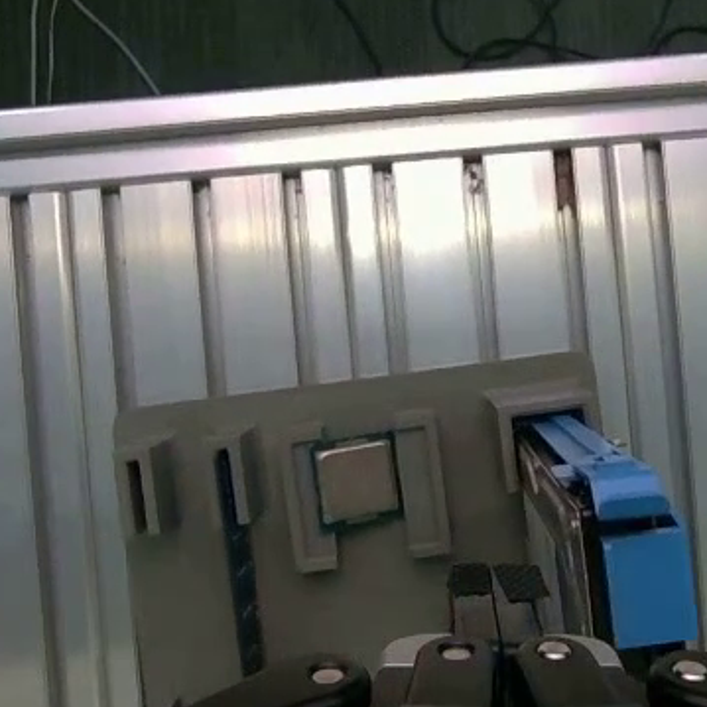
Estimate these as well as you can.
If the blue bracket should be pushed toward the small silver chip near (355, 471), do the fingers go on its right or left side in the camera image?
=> right
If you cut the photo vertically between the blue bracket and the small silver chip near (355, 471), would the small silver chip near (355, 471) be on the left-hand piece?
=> yes
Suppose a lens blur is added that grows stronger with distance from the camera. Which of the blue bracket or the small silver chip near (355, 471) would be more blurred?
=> the small silver chip
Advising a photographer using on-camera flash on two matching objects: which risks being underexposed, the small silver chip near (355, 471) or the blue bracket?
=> the small silver chip
